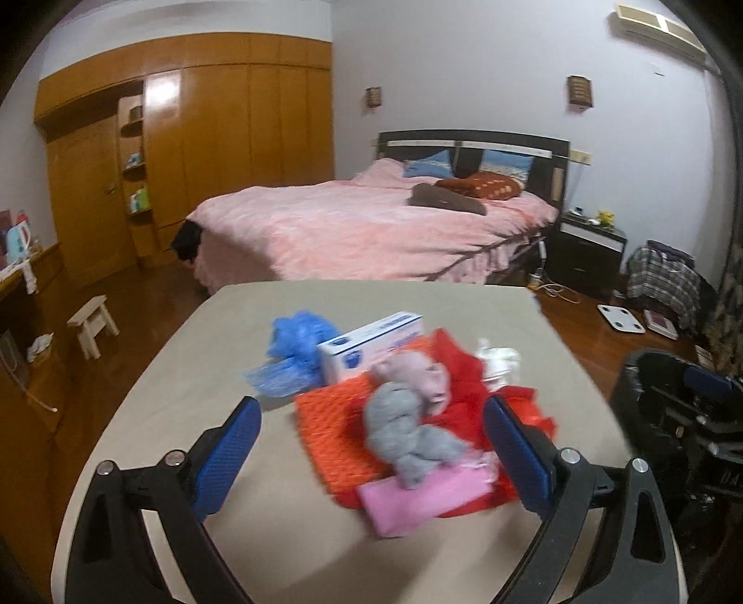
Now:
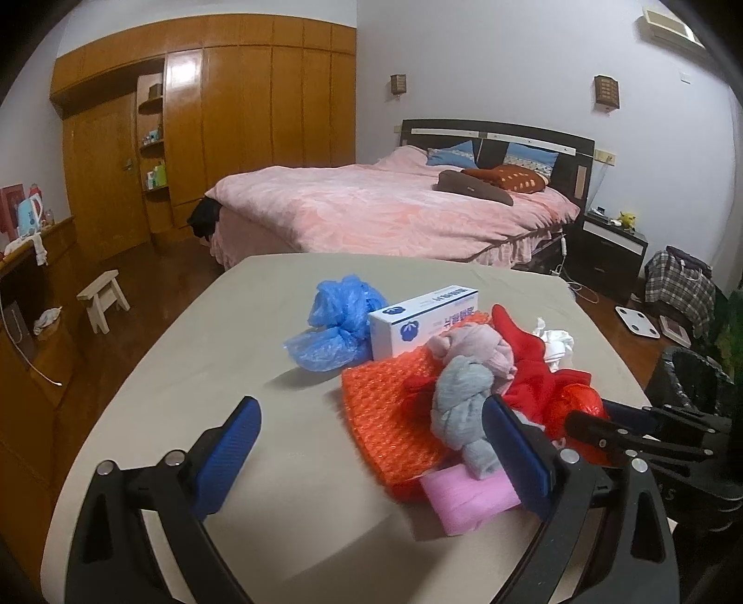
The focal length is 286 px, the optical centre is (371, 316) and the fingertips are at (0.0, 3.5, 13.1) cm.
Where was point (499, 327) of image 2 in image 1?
[439, 350]
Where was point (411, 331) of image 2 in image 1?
[356, 359]
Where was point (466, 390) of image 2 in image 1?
[391, 413]
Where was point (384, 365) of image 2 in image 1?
[331, 390]
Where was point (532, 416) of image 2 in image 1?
[467, 433]
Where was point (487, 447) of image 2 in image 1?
[413, 461]
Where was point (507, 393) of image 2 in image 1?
[443, 412]
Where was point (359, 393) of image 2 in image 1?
[310, 415]
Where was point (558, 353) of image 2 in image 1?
[501, 371]
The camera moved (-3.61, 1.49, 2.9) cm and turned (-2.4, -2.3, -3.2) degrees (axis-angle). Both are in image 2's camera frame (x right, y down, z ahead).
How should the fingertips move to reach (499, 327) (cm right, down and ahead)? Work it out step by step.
In image 1: (439, 350)
Lens distortion: too large to triangulate
Estimated depth ≈ 22.0 cm
Right of the camera ≈ 10.6 cm
Down from the camera ≈ 0.9 cm
Offset = (right, down, depth) - fingertips = (10.6, 0.9, 22.0) - (0.0, 3.5, 13.1) = (10.6, -2.6, 8.9) cm
If I closed now, would that point be between the fingertips? no
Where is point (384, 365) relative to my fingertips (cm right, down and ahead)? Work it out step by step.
In image 1: (331, 390)
Lens distortion: small
Without the rotation = (331, 390) rotated by (2.4, 2.3, 3.2) degrees = (339, 375)
Shift in x = 339 - 384 = -45 px
Pixels from centre = 339 - 371 = -32 px
Depth = (focal length · move right - pixels from centre · move ahead) / shift = (286 · (-3.61) - (-32) · 2.9) / (-45) = (-1032.46 - (-92.8)) / (-45) = -939.66 / (-45) = 20.9 cm
Right of the camera = (x - centre x) · depth / focal length = (384 - 371) · 20.9 / 286 = 0.9 cm
Down from the camera = (y - centre y) · depth / focal length = (365 - 316) · 20.9 / 286 = 3.6 cm
Offset = (right, down, depth) - fingertips = (0.9, 3.6, 20.9) - (0.0, 3.5, 13.1) = (0.9, 0.1, 7.8) cm
If I closed now, would that point be between the fingertips? no
